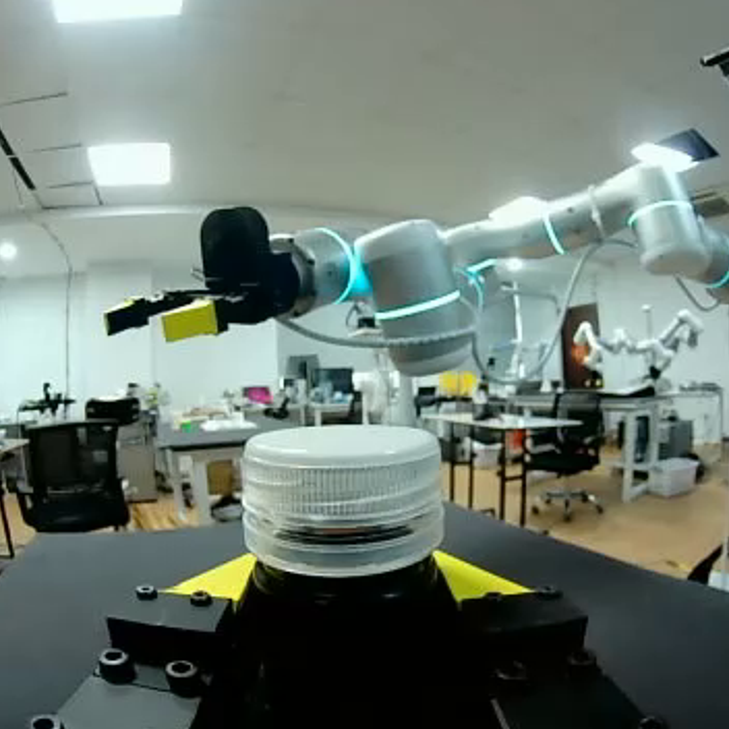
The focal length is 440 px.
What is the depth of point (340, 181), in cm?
254.8
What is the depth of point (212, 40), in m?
1.254
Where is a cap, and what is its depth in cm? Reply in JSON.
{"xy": [344, 500], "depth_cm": 8.3}
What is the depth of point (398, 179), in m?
2.539
